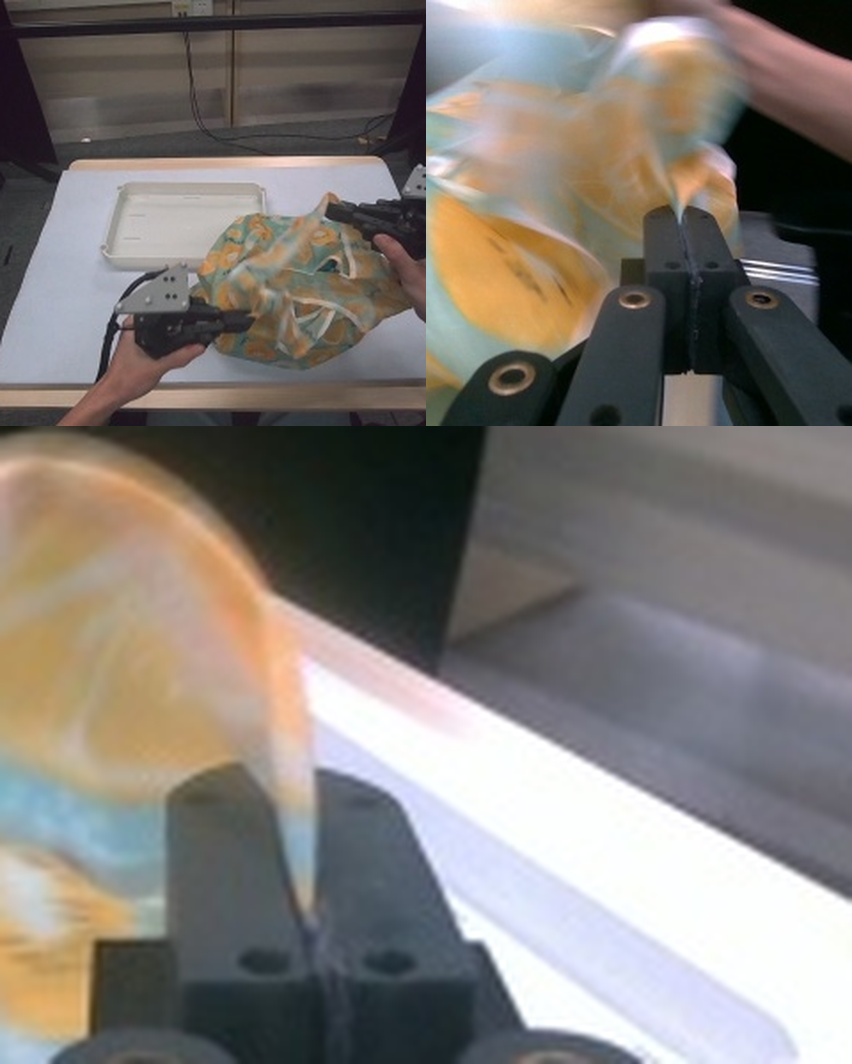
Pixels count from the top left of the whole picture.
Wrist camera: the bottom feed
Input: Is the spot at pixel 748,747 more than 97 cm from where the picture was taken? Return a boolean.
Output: true
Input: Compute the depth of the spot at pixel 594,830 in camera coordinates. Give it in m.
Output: approx. 0.582 m
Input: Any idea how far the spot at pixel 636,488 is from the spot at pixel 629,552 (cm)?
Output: approx. 9.0 cm
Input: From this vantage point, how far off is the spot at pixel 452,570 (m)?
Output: approx. 1.662 m
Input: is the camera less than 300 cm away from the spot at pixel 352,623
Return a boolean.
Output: true
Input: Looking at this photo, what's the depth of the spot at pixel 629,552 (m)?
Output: approx. 1.814 m
